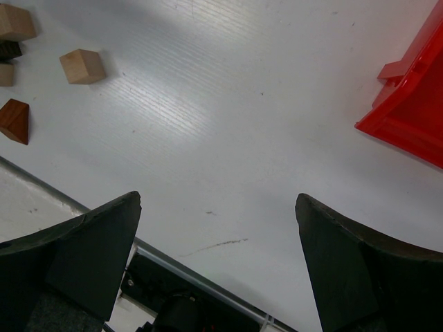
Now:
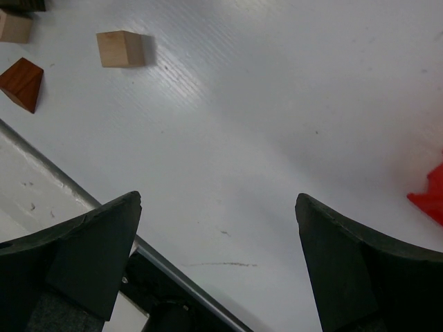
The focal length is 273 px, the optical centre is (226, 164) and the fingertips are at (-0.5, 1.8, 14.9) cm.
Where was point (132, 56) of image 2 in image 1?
[91, 69]
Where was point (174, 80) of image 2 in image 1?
[132, 83]
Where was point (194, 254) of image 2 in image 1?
[189, 242]
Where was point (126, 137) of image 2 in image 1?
[105, 144]
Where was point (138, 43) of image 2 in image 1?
[96, 59]
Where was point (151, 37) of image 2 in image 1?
[106, 52]
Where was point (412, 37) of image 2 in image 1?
out of view
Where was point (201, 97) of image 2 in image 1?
[158, 91]
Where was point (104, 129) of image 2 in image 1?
[85, 142]
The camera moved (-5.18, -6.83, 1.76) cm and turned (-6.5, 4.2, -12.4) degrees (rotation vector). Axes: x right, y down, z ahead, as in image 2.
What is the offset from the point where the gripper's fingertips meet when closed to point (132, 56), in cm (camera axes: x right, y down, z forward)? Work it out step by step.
In image 1: (91, 69)
Lens distortion: small
Corrected for the turn = (91, 69) rotated by (6.5, -4.2, 12.4) degrees = (87, -4)
Disparity in y = -4 - 56 = -60 px
Pixels from centre = -4 - 164 = -168 px
Depth = (focal length · move down - pixels from centre · move ahead) / disparity = (273 · (-6.83) - (-168) · 1.76) / (-60) = (-1864.59 - (-295.68)) / (-60) = -1568.91 / (-60) = 26.1 cm
Right of the camera ≈ -9.1 cm
Down from the camera ≈ -10.4 cm
From the fingertips = (right, down, depth) - fingertips = (-9.1, -10.4, 26.1) - (-0.5, 1.8, 14.9) = (-8.6, -12.2, 11.2) cm
If I closed now, would that point be between the fingertips? no
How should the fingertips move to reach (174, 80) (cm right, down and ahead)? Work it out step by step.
In image 1: (132, 83)
Lens distortion: small
Corrected for the turn = (132, 83) rotated by (6.5, -4.2, 12.4) degrees = (129, 23)
Disparity in y = 23 - 80 = -57 px
Pixels from centre = 23 - 164 = -141 px
Depth = (focal length · move down - pixels from centre · move ahead) / disparity = (273 · (-6.83) - (-141) · 1.76) / (-57) = (-1864.59 - (-248.16)) / (-57) = -1616.43 / (-57) = 28.4 cm
Right of the camera = (x - centre x) · depth / focal length = (174 - 226) · 28.4 / 273 = -5.4 cm
Down from the camera = (y - centre y) · depth / focal length = (80 - 164) · 28.4 / 273 = -8.7 cm
From the fingertips = (right, down, depth) - fingertips = (-5.4, -8.7, 28.4) - (-0.5, 1.8, 14.9) = (-4.9, -10.5, 13.5) cm
If I closed now, would that point be between the fingertips? no
